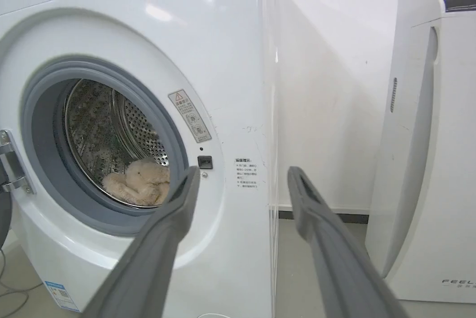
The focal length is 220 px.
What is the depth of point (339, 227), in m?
0.07
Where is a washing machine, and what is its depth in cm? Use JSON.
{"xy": [145, 98], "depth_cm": 33.0}
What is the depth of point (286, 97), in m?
0.78
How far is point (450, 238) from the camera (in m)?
0.47
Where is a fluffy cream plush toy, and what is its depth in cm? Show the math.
Location: (139, 187)
Edges: (131, 203), (140, 159)
Span in pixels = √((140 - 131)² + (203 - 159)²) = 45 px
Physical span ≈ 11.6 cm
Distance = focal length · physical span / span in pixels = 220 · 11.6 / 45 = 56.7 cm
